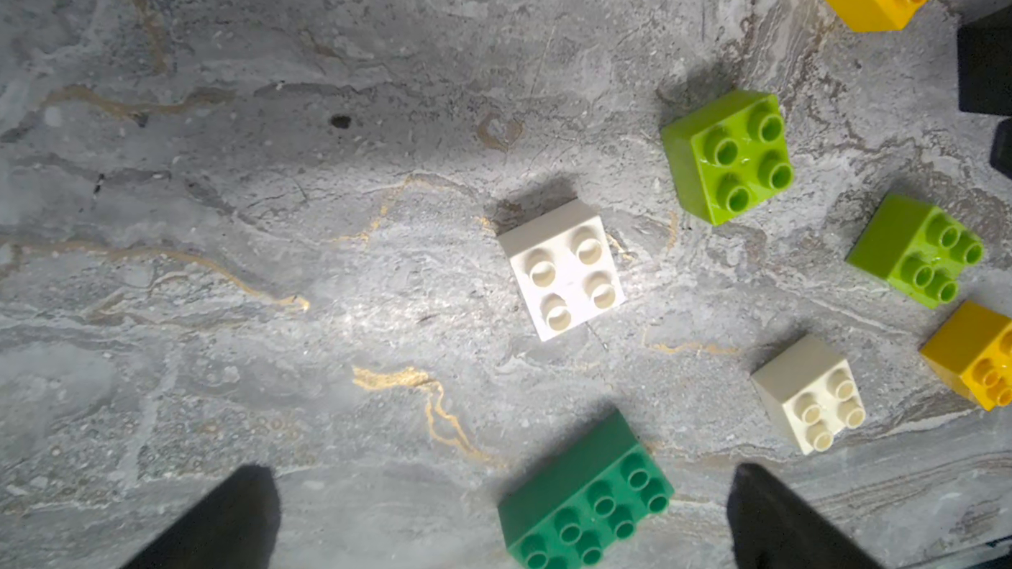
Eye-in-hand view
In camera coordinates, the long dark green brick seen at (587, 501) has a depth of 188 millimeters.
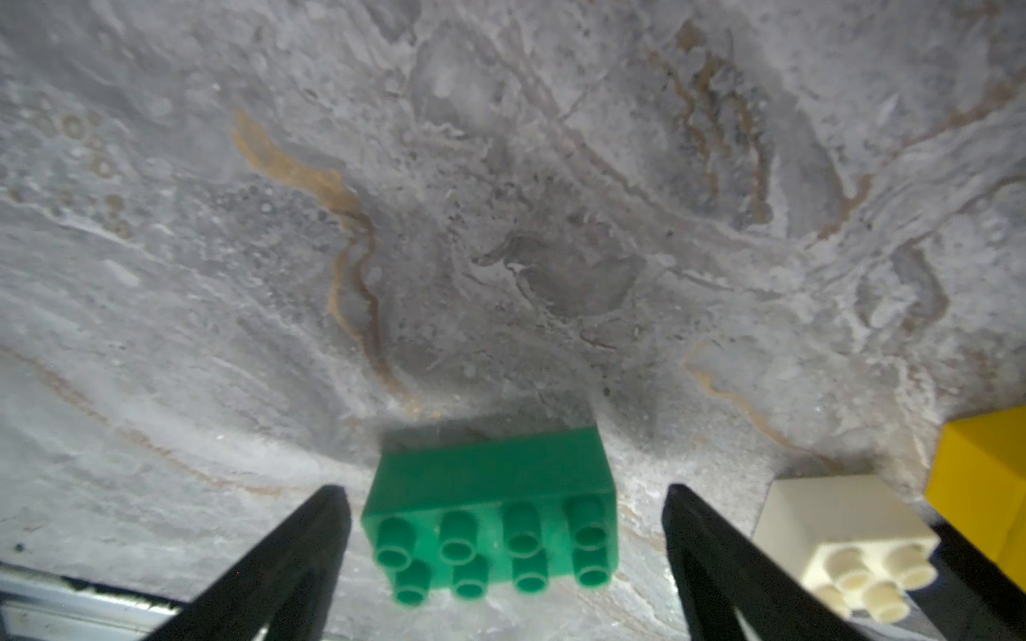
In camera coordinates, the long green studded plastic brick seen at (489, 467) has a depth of 97 millimeters.
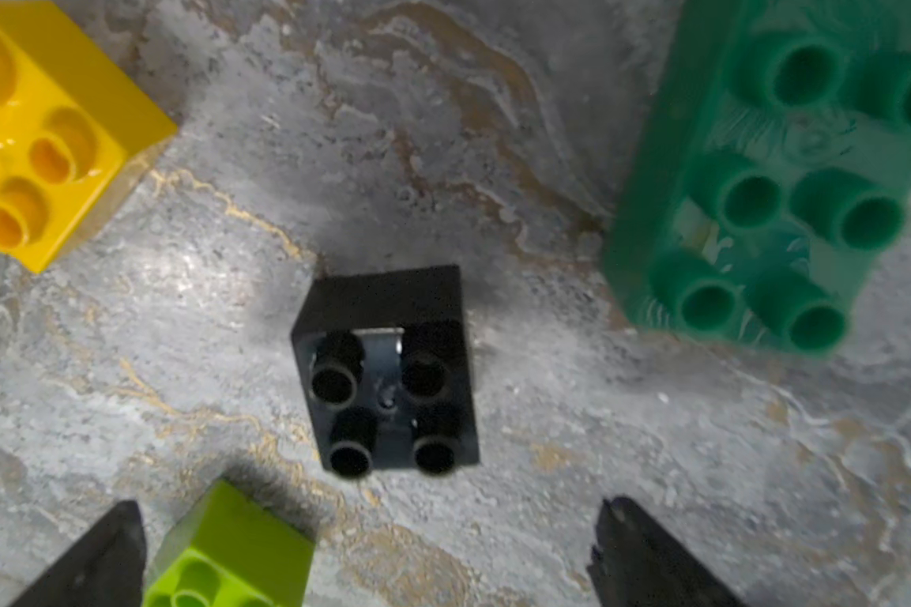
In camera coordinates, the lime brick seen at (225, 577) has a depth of 122 millimeters.
